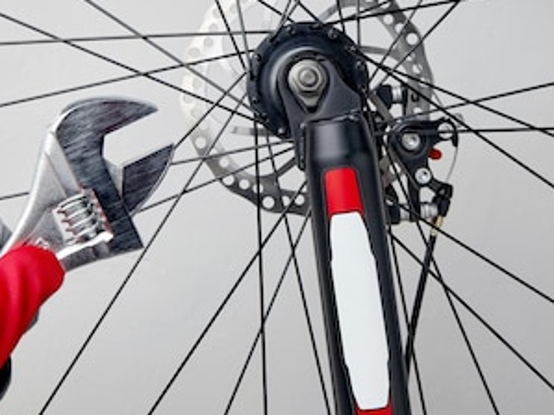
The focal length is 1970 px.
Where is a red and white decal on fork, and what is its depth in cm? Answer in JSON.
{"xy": [360, 312], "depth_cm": 99.6}
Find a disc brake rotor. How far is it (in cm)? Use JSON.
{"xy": [230, 67], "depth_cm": 124.2}
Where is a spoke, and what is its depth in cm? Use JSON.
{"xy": [41, 41], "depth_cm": 116.8}
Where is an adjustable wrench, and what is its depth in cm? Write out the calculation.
Pixel: (88, 186)
Endpoints: (58, 258), (126, 99)
Span in pixels = √((126 - 58)² + (258 - 99)²) = 173 px
Actual span ≈ 8.8 cm
Distance from the camera = focal length × actual span / span in pixels = 1970 × 8.8 / 173 = 100.2 cm
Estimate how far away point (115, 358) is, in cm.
141.6
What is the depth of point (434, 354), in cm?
141.3
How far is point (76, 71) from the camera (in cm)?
139.5
